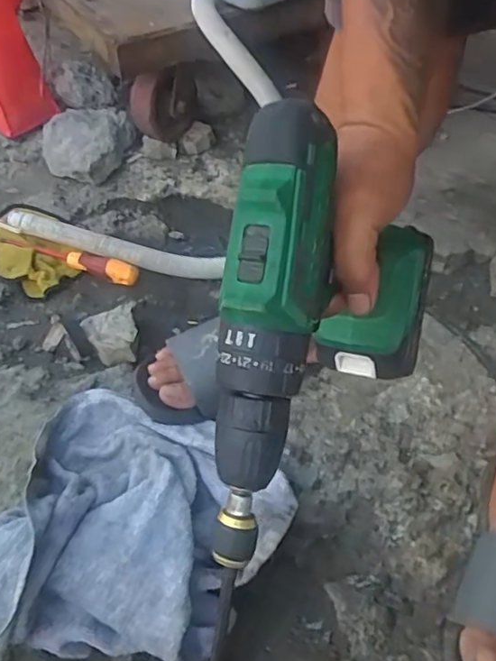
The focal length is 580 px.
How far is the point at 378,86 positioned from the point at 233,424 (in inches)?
8.26

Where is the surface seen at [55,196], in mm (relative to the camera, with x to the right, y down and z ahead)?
(-332, -232, 980)

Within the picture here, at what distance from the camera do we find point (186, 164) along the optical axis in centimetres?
103.4

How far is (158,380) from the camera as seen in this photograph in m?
0.645

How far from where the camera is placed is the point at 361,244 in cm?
31.8

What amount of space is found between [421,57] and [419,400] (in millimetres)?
432

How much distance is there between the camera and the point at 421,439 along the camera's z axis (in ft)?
2.160

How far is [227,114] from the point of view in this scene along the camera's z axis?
3.733 feet

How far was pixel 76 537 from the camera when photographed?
0.500 meters

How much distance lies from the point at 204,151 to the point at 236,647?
0.815 meters

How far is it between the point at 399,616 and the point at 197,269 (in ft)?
1.734

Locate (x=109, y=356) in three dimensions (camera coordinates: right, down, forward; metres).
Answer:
(-0.174, 0.033, 0.719)

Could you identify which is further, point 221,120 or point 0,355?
point 221,120

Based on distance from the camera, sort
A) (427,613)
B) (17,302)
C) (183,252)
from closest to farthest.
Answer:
(427,613), (17,302), (183,252)

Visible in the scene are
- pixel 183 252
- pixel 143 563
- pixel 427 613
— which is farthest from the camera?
pixel 183 252

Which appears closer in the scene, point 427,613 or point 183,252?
point 427,613

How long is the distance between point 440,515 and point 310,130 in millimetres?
444

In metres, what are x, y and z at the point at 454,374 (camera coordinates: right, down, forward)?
(0.245, 0.052, 0.709)

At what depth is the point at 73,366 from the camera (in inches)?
29.27

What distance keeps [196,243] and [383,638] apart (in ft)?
2.095

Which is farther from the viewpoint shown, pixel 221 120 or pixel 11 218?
pixel 221 120

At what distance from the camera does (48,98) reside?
1.149 metres

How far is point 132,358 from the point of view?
715 mm
